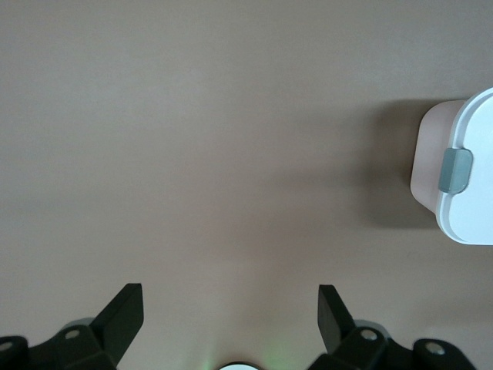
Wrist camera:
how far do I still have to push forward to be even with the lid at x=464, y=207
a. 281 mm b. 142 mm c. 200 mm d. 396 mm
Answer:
a
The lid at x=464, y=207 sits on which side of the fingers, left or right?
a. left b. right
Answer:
b
